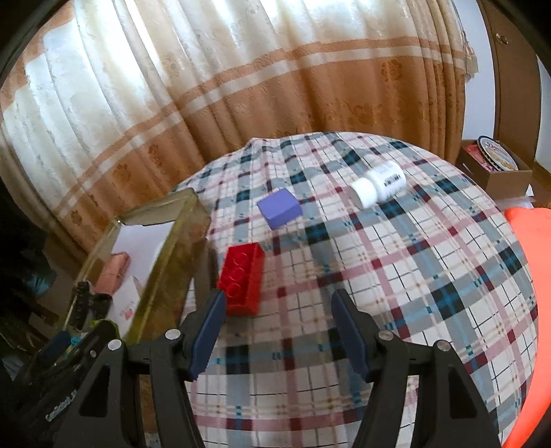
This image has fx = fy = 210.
The purple cube at (x=280, y=208) and the white bottle at (x=378, y=184) sit about ten centimetres from each other.
From the look of it, the curtain at (x=240, y=86) is forty-two centimetres from the camera.
The red brick at (x=242, y=281) appears at a camera distance of seventeen centimetres.
From the look of it, the purple cube at (x=280, y=208) is twenty-two centimetres from the camera.
